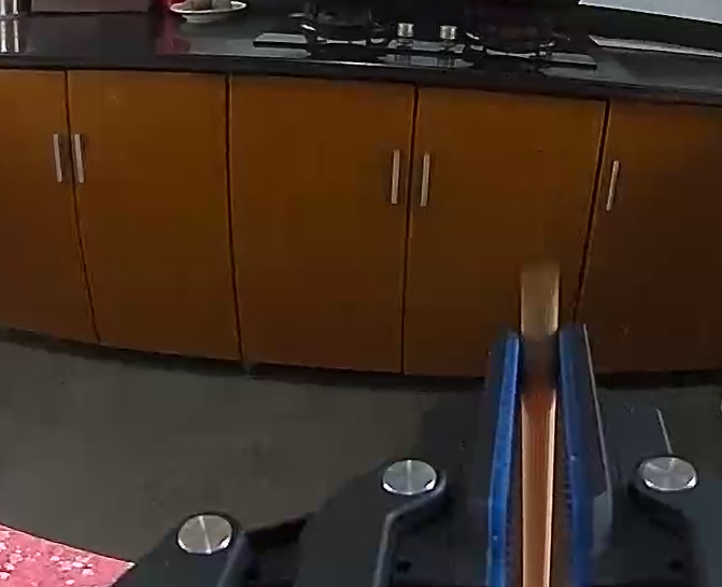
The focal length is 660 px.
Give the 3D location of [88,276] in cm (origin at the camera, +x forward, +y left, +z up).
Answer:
(149.3, 65.3, 1.7)

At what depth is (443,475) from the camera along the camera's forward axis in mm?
82

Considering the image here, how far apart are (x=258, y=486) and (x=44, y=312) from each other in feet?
2.40

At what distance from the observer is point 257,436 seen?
1409 millimetres

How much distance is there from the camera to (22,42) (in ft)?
4.54

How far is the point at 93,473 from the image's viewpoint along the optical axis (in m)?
1.27

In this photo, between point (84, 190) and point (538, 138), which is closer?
point (538, 138)

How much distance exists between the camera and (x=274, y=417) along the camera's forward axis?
4.833 feet

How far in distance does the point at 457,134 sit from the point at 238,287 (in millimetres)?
587

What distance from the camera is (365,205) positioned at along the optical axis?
1337 millimetres

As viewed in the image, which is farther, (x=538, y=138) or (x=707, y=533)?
(x=538, y=138)

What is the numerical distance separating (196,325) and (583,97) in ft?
3.26

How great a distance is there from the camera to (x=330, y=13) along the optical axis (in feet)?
4.59

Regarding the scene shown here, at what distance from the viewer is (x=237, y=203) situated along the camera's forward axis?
1363mm

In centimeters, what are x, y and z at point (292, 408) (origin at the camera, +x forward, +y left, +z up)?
(149.9, 16.3, -26.1)

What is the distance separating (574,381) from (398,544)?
4.1cm

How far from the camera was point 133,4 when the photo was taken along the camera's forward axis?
1644mm

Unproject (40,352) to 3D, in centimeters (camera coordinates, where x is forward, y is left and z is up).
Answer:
(160.5, 85.3, -18.2)

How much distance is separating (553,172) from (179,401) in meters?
0.98

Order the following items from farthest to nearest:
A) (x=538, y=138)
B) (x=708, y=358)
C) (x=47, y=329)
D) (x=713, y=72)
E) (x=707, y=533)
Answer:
1. (x=47, y=329)
2. (x=708, y=358)
3. (x=713, y=72)
4. (x=538, y=138)
5. (x=707, y=533)

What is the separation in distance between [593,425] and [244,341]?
1489 millimetres

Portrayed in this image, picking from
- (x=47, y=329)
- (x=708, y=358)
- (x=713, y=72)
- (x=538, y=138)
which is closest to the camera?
(x=538, y=138)

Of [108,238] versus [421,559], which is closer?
[421,559]
